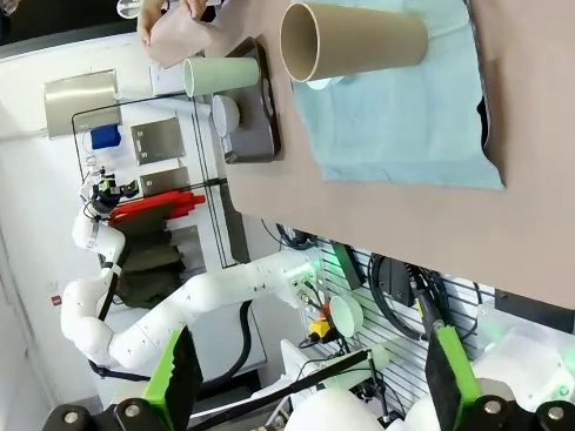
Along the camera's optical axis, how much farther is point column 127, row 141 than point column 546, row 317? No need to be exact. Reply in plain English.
Relative to point column 546, row 317, point column 127, row 141 is further back by 373 centimeters.

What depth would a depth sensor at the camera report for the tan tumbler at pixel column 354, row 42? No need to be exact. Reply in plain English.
From where the picture was taken, the tan tumbler at pixel column 354, row 42 is about 41 centimeters away.

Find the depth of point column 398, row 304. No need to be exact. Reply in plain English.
Measured from the camera, point column 398, row 304 is 92 centimeters away.

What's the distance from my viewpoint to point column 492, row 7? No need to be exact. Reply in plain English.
From the viewpoint of this photo, point column 492, row 7 is 37 centimeters away.

